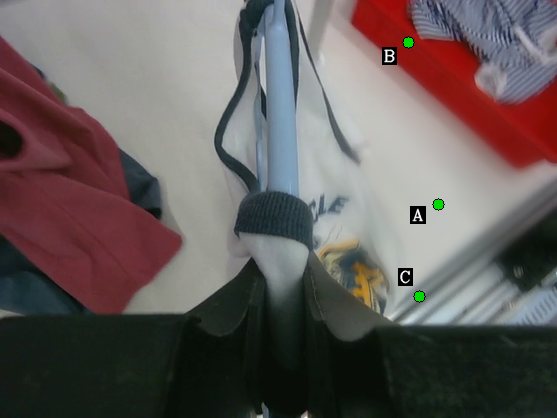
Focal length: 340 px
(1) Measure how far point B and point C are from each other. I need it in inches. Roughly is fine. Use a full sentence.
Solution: The vector from point B to point C has a length of 16 in.
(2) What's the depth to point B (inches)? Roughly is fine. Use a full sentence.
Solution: Relative to the camera, point B sits at a depth of 22 in.
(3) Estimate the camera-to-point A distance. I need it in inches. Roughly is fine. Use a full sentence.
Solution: The depth of point A is 21 in.
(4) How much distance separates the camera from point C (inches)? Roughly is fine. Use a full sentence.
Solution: In this image, the depth of point C is roughly 19 in.
